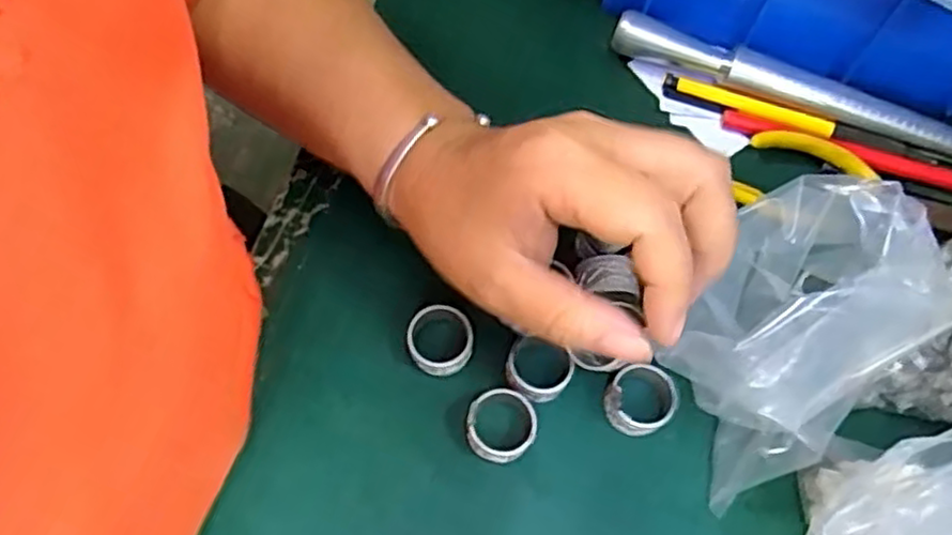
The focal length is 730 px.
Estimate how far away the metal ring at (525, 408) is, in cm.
30.1
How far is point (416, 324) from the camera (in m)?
0.303
